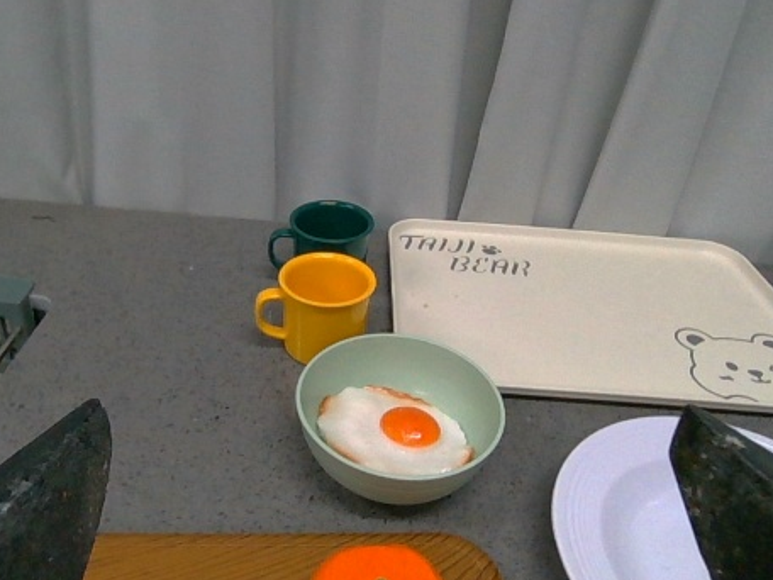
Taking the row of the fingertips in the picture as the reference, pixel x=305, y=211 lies above it.
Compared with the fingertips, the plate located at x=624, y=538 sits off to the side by 6.8 inches right.
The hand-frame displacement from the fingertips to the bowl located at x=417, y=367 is 2.3 inches right, 8.6 inches down and 12.7 inches forward.
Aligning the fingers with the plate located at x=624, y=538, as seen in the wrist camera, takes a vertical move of 10.3 inches down.
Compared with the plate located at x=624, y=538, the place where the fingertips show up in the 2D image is higher.
